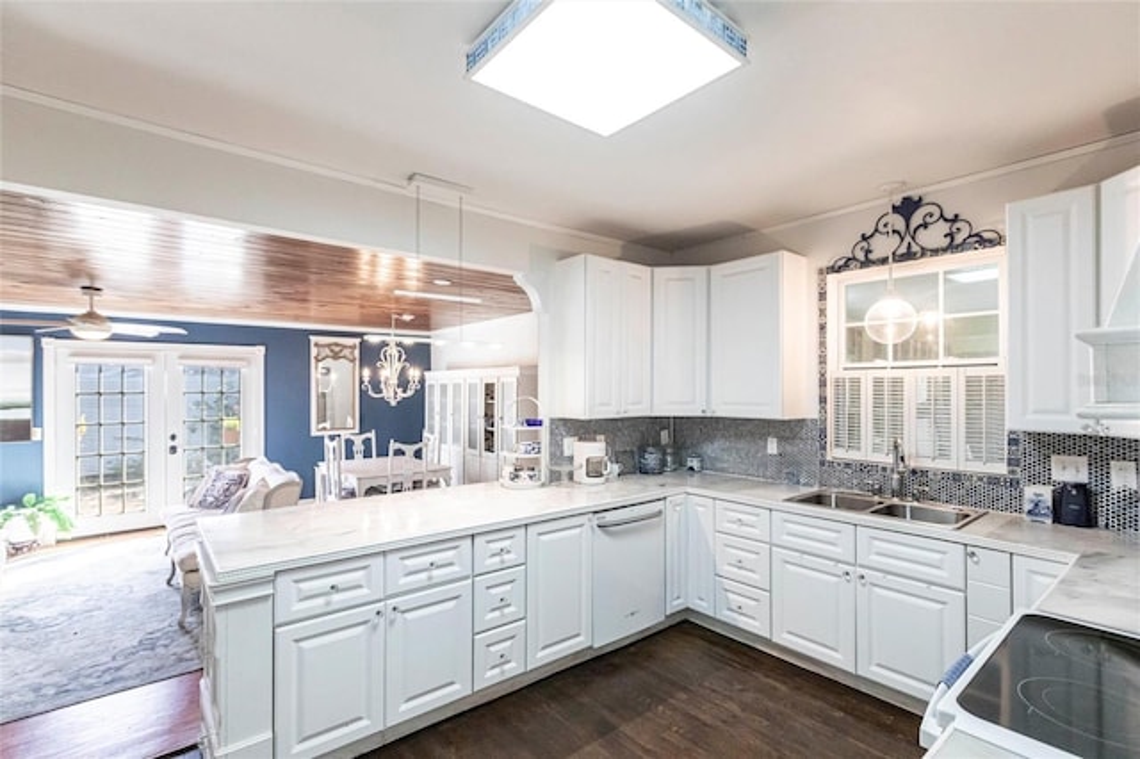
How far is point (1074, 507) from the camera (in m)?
2.456
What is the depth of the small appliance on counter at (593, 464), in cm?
358.4
